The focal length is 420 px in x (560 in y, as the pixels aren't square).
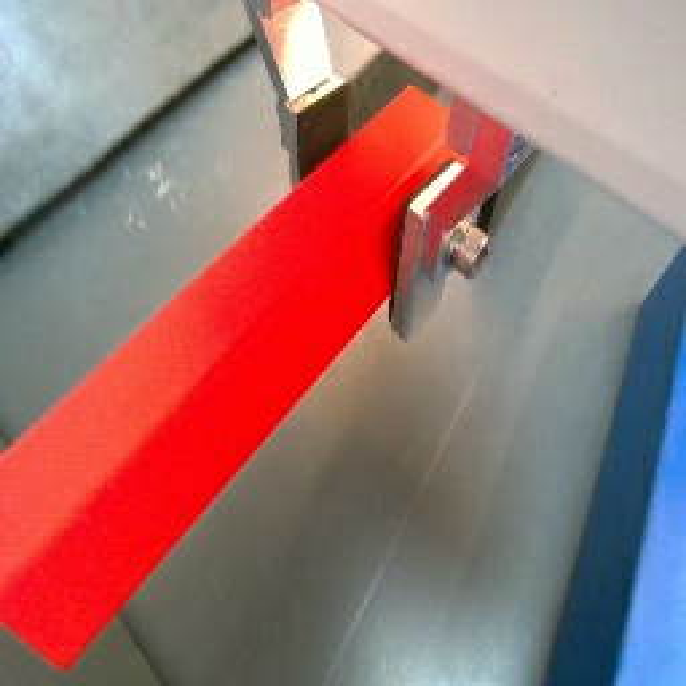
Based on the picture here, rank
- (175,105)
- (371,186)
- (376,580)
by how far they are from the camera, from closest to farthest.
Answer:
(371,186) → (376,580) → (175,105)

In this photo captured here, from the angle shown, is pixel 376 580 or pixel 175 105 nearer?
pixel 376 580

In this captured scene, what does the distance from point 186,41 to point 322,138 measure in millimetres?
217

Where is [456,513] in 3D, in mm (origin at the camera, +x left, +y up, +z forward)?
(-51, -52, 175)

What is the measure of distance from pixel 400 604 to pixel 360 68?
22.5 centimetres

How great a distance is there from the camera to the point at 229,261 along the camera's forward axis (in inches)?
4.64

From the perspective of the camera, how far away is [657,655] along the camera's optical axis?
0.353 ft

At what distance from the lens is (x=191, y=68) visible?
11.89 inches

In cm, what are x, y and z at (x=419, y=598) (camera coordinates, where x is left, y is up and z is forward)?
(-3.2, -7.3, 16.0)

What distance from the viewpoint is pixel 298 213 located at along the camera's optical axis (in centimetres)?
12.5

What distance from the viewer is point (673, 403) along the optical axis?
13.9cm

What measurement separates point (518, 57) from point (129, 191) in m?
0.261

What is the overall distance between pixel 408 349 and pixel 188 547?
12.0 centimetres

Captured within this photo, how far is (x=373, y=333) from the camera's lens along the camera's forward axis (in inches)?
8.47

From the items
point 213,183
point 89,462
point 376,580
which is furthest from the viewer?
point 213,183

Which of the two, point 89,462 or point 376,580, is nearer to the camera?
point 89,462

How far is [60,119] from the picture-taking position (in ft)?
0.839

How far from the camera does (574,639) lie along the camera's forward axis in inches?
5.39

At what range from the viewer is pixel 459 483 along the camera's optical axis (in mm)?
180

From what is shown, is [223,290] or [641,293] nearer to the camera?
[223,290]

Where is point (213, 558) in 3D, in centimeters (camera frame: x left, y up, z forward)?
(4.9, -6.4, 16.8)

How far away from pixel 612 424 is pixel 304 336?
0.153 meters
